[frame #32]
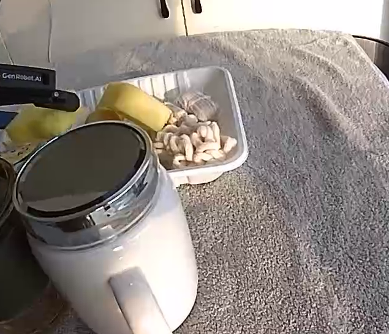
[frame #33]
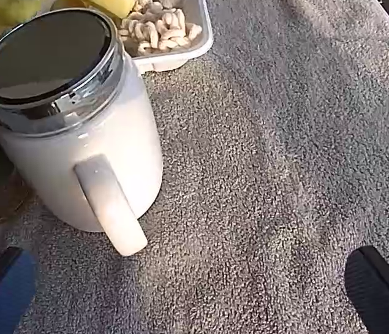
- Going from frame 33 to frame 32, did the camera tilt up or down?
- Up.
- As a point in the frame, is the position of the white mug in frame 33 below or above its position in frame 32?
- Above.
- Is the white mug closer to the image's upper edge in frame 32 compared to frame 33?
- No.
